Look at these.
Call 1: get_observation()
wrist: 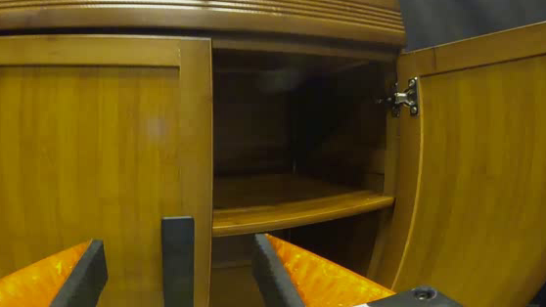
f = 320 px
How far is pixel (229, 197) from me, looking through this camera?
45.2 cm.
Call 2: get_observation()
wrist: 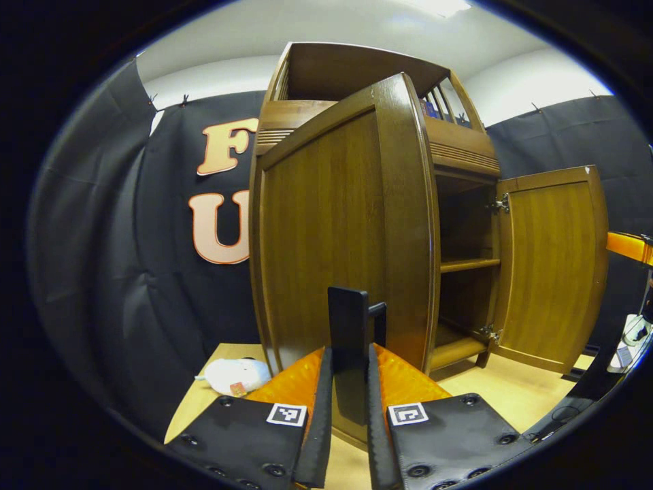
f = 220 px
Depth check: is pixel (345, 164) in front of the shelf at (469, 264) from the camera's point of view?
Yes.
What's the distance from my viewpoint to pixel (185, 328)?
72.2 cm.
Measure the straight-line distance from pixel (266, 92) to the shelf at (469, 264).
59.8 cm.
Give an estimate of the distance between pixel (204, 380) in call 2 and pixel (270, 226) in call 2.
53.4 cm.
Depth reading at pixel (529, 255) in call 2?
30.6 cm.
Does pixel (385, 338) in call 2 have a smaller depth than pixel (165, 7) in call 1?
Yes.
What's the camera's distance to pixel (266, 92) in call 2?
33.8 cm.
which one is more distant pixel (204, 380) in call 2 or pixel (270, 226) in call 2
Pixel (204, 380) in call 2.
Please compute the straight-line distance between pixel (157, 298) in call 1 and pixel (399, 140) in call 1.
36.1 cm.
